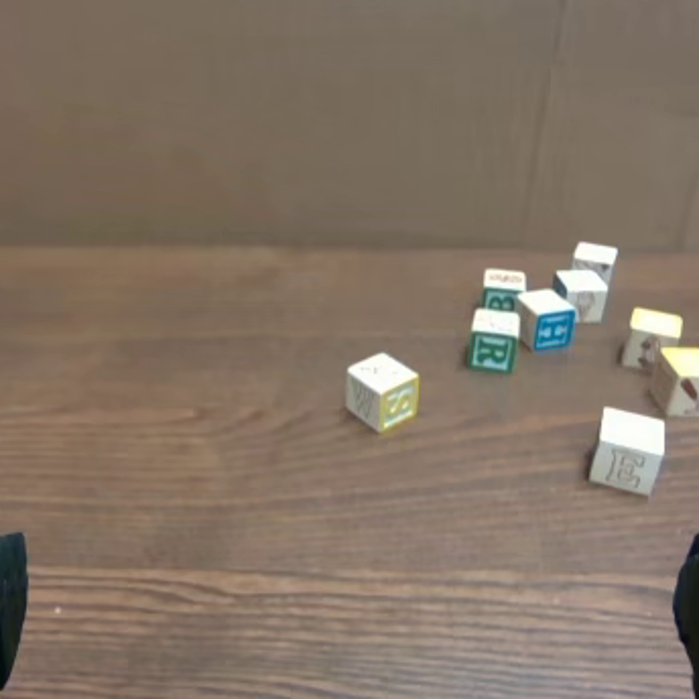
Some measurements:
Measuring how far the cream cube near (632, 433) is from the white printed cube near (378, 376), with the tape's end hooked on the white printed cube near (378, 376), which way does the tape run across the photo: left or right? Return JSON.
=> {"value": "right"}
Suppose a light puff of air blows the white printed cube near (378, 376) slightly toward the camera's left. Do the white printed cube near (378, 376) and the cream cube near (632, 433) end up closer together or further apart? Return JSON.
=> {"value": "further apart"}
